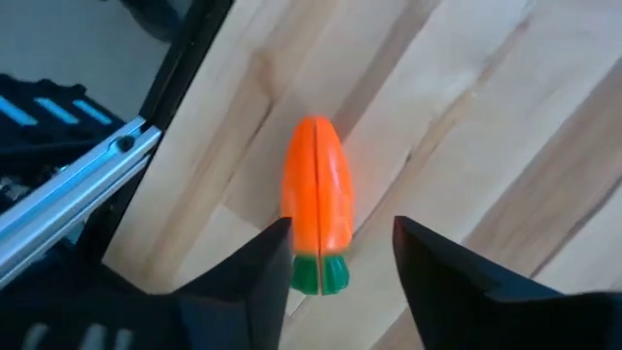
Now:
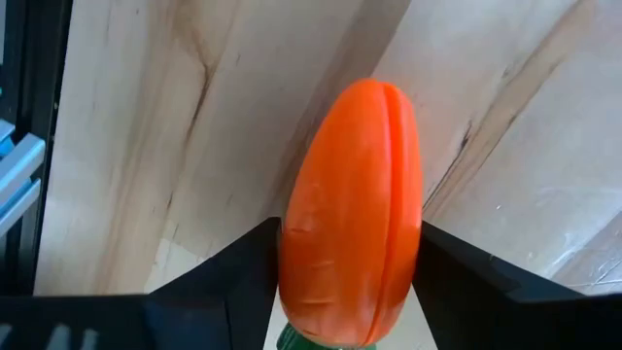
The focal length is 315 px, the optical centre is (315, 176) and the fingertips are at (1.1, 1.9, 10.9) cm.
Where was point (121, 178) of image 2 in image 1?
[202, 160]
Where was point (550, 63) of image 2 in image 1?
[451, 120]
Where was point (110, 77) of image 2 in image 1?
[212, 100]
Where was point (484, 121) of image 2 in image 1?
[419, 147]
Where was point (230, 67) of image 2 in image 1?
[285, 101]
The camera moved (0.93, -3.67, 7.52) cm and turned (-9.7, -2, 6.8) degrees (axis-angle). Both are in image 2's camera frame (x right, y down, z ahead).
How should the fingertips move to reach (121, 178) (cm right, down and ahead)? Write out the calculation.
Match in image 1: (202, 160)
Lens distortion: small
Without the rotation = (202, 160) rotated by (9.7, 2, -6.8) degrees = (208, 119)
Disparity in x = 208 − 121 = 87 px
Pixels from centre = 208 − 315 = -107 px
Depth = (focal length × move right − pixels from centre × move ahead) ÷ disparity = (315 × 0.93 − (-107) × 7.52) ÷ 87 = (292.95 − (-804.64)) ÷ 87 = 1097.59 ÷ 87 = 12.6 cm
Right of the camera = (x − centre x) × depth ÷ focal length = (121 − 315) × 12.6 ÷ 315 = -7.8 cm
Down from the camera = (y − centre y) × depth ÷ focal length = (178 − 176) × 12.6 ÷ 315 = 0.1 cm
From the fingertips = (right, down, depth) − fingertips = (-7.8, 0.1, 12.6) − (1.1, 1.9, 10.9) = (-8.9, -1.8, 1.7) cm
Between the fingers? no
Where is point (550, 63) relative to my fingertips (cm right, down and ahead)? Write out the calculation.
Match in image 1: (451, 120)
Lens distortion: small
Without the rotation = (451, 120) rotated by (9.7, 2, -6.8) degrees = (460, 44)
Disparity in x = 460 − 550 = -90 px
Pixels from centre = 460 − 315 = 145 px
Depth = (focal length × move right − pixels from centre × move ahead) ÷ disparity = (315 × 0.93 − 145 × 7.52) ÷ (-90) = (292.95 − 1090.4) ÷ (-90) = -797.45 ÷ (-90) = 8.9 cm
Right of the camera = (x − centre x) × depth ÷ focal length = (550 − 315) × 8.9 ÷ 315 = 6.6 cm
Down from the camera = (y − centre y) × depth ÷ focal length = (63 − 176) × 8.9 ÷ 315 = -3.2 cm
From the fingertips = (right, down, depth) − fingertips = (6.6, -3.2, 8.9) − (1.1, 1.9, 10.9) = (5.5, -5.1, -2.0) cm
Between the fingers? no
